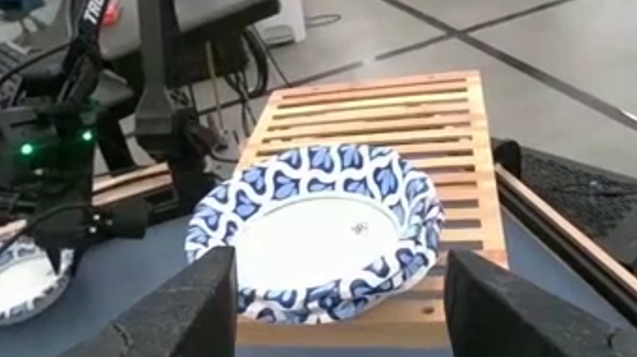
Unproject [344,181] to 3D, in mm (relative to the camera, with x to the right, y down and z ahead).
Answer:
(21, 2, 505)

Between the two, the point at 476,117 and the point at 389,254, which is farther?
the point at 476,117

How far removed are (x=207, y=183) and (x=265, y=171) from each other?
16.16 inches

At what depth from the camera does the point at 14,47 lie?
151.4 centimetres

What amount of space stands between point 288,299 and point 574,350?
1.000 feet

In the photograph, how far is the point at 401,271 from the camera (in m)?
0.374

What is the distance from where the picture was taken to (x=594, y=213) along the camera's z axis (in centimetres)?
115.0

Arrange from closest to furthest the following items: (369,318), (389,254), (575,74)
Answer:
(389,254), (369,318), (575,74)

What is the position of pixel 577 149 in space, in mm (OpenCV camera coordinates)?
(1137, -129, 2741)

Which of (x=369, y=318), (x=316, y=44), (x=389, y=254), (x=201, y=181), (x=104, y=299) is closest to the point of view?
(x=389, y=254)

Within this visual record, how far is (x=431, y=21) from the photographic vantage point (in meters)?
4.334

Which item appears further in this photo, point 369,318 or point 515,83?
point 515,83

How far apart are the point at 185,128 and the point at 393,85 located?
28.9cm

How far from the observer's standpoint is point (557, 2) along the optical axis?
423.3 cm

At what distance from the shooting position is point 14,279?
2.651ft

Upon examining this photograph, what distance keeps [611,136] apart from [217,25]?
2.132m

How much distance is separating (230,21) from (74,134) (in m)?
0.745

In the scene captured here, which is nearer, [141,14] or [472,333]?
[472,333]

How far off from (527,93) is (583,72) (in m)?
0.365

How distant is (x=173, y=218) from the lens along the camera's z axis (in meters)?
0.894

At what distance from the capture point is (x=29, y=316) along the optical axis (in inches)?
29.52

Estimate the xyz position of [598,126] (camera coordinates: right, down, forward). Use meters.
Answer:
(1.286, -0.239, 2.871)

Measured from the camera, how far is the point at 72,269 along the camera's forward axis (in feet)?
2.540
